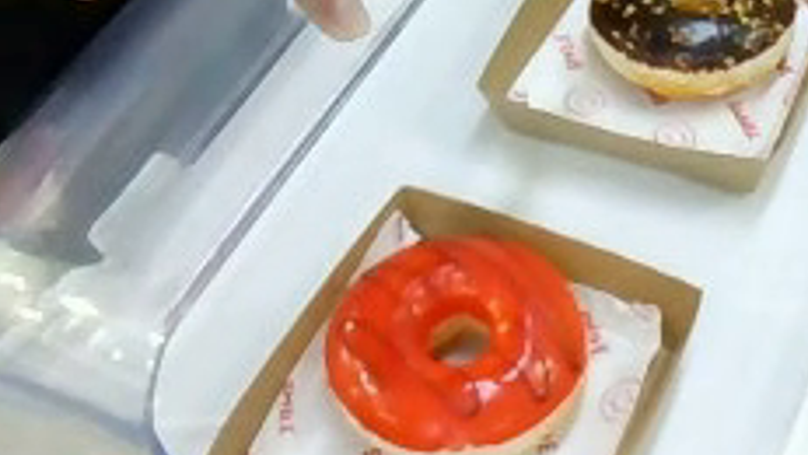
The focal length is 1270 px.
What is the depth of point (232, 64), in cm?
32.8
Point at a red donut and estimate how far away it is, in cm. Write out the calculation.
Position in the image: (456, 341)
Opposite edges: (327, 353), (585, 353)
Apparent span = 585 - 327 = 258 px
Real span ~ 9.2 cm
Depth = focal length * real span / apparent span = 1270 * 9.2 / 258 = 45.3 cm
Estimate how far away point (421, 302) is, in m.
0.45
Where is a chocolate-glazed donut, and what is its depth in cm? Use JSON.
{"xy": [690, 15], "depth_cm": 56.1}
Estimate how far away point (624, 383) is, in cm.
46.7
